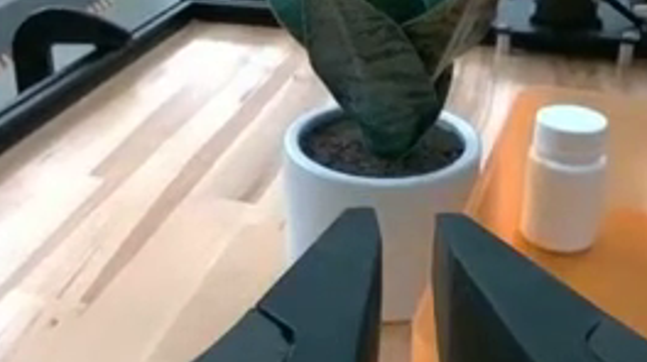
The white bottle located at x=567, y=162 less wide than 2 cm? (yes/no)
No
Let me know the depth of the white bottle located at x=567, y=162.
Around 15.8 in.
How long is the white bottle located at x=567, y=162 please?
I'd put the white bottle located at x=567, y=162 at 3.1 in.
